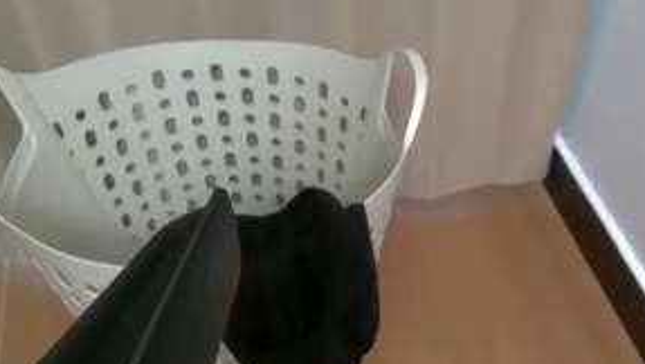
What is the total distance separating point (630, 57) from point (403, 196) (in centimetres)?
40.8

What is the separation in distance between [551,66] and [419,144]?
0.221 meters

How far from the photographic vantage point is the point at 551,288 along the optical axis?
3.413ft

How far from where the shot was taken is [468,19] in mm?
938

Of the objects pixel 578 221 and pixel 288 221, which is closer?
pixel 288 221

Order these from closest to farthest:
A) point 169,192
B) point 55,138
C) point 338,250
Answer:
point 338,250 < point 55,138 < point 169,192

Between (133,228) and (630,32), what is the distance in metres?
0.698

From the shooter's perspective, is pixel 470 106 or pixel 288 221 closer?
pixel 288 221

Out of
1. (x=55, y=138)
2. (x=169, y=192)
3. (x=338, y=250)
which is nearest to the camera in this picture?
(x=338, y=250)

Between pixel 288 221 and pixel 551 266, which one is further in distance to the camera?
pixel 551 266

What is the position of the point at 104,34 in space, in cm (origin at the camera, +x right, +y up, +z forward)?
(-24.4, 16.5, 90.8)

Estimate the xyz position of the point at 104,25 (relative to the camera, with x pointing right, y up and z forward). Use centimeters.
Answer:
(-24.1, 17.3, 89.9)

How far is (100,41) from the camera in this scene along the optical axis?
91.1 centimetres

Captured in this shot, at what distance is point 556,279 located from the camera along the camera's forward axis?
3.451ft

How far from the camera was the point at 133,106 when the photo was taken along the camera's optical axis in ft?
3.145

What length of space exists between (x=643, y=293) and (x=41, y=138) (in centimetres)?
75.6

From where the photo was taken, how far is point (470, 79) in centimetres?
100.8

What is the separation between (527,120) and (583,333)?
33.0 centimetres

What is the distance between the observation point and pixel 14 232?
684 millimetres

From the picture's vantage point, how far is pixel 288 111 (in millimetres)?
985

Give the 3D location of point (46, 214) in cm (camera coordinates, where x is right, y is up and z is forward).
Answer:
(-29.8, -3.9, 85.8)

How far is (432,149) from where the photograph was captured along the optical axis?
1.087 metres

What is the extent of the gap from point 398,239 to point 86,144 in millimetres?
458
